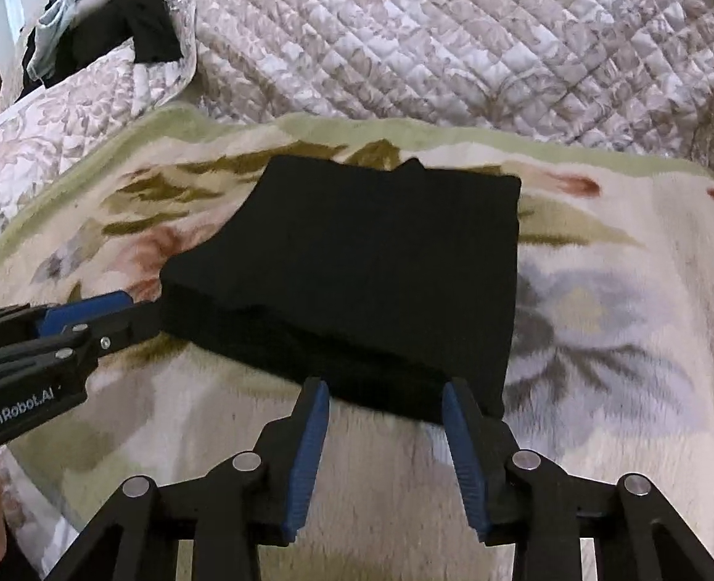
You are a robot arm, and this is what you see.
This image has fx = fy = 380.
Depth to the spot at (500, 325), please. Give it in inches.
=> 6.4 inches.
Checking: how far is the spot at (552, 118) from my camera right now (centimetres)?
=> Close to 37.5 centimetres.
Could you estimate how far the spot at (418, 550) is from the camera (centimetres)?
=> It's roughly 12.1 centimetres from the lens.
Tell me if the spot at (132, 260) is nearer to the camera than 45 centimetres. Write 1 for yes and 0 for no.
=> 1
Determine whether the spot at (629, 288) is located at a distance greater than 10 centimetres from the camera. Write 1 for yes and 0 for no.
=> 1
